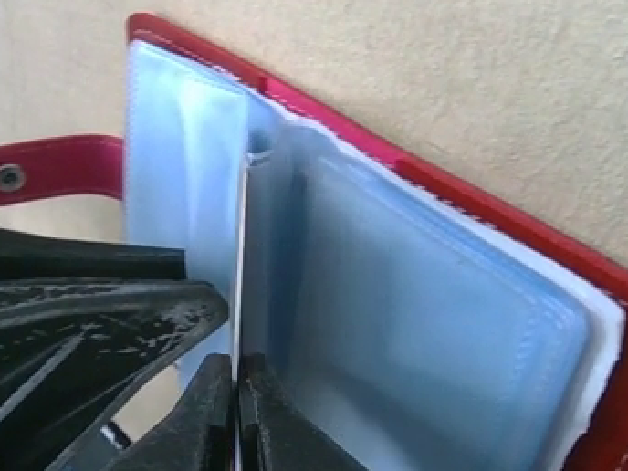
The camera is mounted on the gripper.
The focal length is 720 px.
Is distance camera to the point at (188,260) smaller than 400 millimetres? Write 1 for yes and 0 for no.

1

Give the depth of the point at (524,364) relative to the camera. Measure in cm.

about 11.3 centimetres

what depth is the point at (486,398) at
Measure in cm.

about 12.0 centimetres

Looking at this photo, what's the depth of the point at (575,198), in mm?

about 111 millimetres

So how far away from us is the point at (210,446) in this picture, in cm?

about 9.1 centimetres

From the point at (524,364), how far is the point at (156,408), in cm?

about 18.9 centimetres

